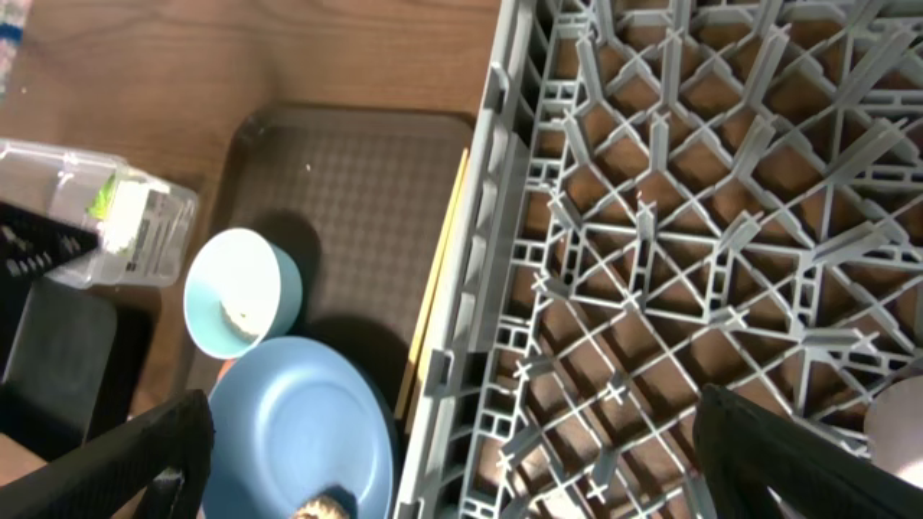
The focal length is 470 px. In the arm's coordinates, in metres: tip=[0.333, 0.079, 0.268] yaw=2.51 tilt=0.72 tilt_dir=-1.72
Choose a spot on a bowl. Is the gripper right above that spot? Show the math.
Bowl: pixel (241, 296)
Going straight down, the gripper lands at: (598, 373)
Gap right in the picture ≈ -0.336 m
Gap up in the picture ≈ 0.066 m
Picture right, in the arm's axes = (cos(yaw), sin(yaw)) = (cos(2.51), sin(2.51)) = (-0.807, 0.590)
Picture up, in the arm's axes = (-sin(yaw), cos(yaw)) = (-0.590, -0.807)
Move = gap right * picture right + gap up * picture up = -0.336 * (-0.807, 0.590) + 0.066 * (-0.590, -0.807) = (0.232, -0.252) m
Target = tip + move = (0.333, 0.079) + (0.232, -0.252) = (0.565, -0.173) m
Length of the move = sqrt(0.232^2 + (-0.252)^2) = 0.343 m
Lined up (within 0.02 m)? 0.343 >= 0.02, so no
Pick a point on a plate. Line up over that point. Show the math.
Plate: pixel (299, 415)
Going straight down, the gripper lands at: (598, 373)
Gap right in the picture ≈ -0.267 m
Gap up in the picture ≈ -0.045 m
Picture right, in the arm's axes = (cos(yaw), sin(yaw)) = (cos(2.51), sin(2.51)) = (-0.807, 0.590)
Picture up, in the arm's axes = (-sin(yaw), cos(yaw)) = (-0.590, -0.807)
Move = gap right * picture right + gap up * picture up = -0.267 * (-0.807, 0.590) + (-0.045) * (-0.590, -0.807) = (0.242, -0.121) m
Target = tip + move = (0.333, 0.079) + (0.242, -0.121) = (0.575, -0.042) m
Length of the move = sqrt(0.242^2 + (-0.121)^2) = 0.271 m
Lined up before moving (within 0.02 m)? 0.271 >= 0.02, so no
